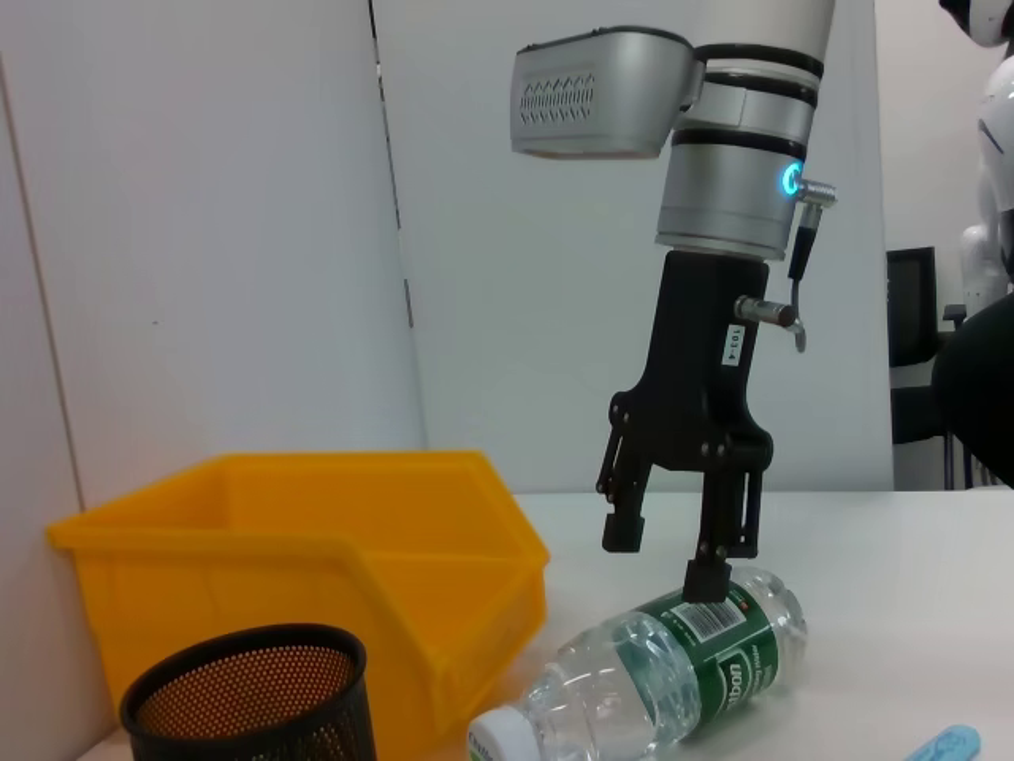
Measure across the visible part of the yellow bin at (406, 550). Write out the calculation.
Real size ≈ 23.7 cm
Edges: (86, 606), (544, 606)
Apparent size = 544 - 86 = 458 px
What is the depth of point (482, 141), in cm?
81.5
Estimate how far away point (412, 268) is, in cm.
85.9
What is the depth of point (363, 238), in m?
0.799
